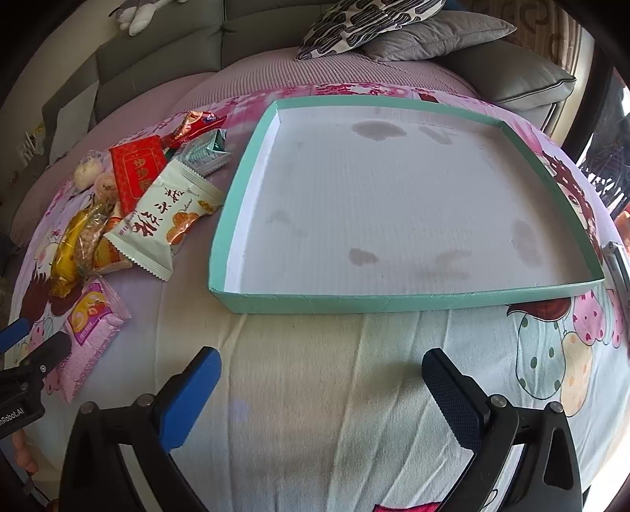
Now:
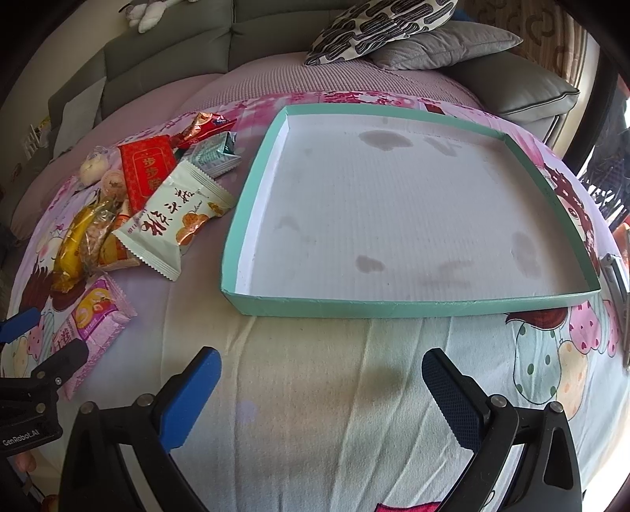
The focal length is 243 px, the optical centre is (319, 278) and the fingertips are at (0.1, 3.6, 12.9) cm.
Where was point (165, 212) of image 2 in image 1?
[155, 212]
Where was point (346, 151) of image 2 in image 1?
[338, 142]
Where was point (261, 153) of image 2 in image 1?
[250, 148]
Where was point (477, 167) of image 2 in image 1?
[474, 155]
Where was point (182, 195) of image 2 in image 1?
[172, 194]
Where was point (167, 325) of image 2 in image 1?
[160, 326]
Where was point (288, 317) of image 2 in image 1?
[279, 314]
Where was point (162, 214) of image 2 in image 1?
[153, 214]
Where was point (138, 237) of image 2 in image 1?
[129, 239]
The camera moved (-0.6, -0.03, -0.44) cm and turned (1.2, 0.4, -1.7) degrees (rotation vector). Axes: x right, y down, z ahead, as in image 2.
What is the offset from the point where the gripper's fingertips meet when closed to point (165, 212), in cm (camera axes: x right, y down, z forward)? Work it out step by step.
Match in image 1: (155, 212)
Lens distortion: too large to triangulate
Depth by eye ≈ 14.9 cm
Right of the camera ≈ -11.5 cm
Down from the camera ≈ -4.9 cm
From the fingertips = (right, down, depth) - fingertips = (-11.5, -4.9, 14.9) - (0.1, 3.6, 12.9) = (-11.6, -8.5, 2.0) cm
Between the fingers? no
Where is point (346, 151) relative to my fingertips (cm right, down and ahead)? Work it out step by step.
Match in image 1: (338, 142)
Lens distortion: too large to triangulate
Depth by eye ≈ 21.1 cm
Right of the camera ≈ 2.6 cm
Down from the camera ≈ -12.3 cm
From the fingertips = (right, down, depth) - fingertips = (2.6, -12.3, 21.1) - (0.1, 3.6, 12.9) = (2.5, -15.9, 8.2) cm
Between the fingers? no
